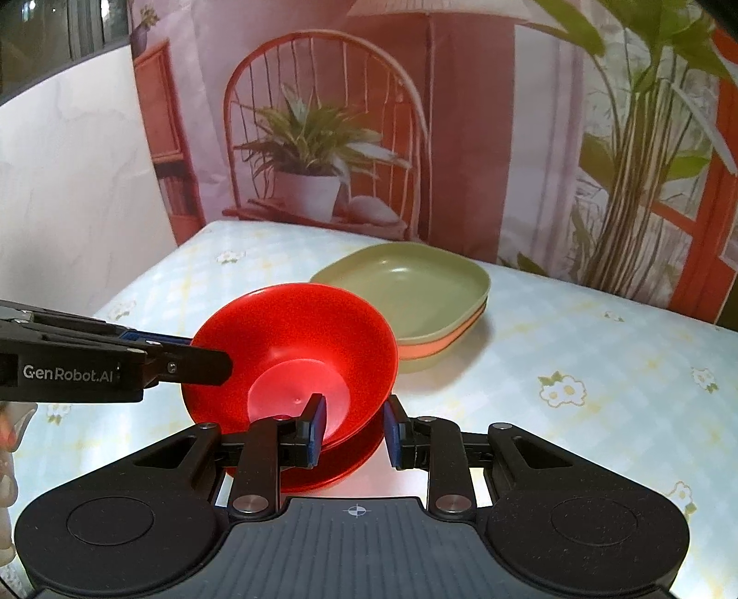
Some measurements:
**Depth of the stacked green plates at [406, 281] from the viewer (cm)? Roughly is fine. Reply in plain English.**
I'd estimate 35 centimetres.

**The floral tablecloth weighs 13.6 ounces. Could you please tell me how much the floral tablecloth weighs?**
13.6 ounces

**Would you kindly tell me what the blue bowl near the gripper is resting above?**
The bowl is red, not blue; it is above another red dish.

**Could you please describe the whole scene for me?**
A black gripper is in the foreground, with a tilted red bowl and another red dish just beyond it on a table with a pale floral cloth. A green dish sits on top of an orange one farther back. Behind the table is a backdrop showing a chair, a potted plant and tall leafy stems.

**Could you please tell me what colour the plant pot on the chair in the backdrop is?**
White

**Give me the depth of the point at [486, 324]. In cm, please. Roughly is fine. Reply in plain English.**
Its depth is about 32 centimetres.

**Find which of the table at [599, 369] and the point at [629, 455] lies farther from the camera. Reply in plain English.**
Farther: the table at [599, 369]

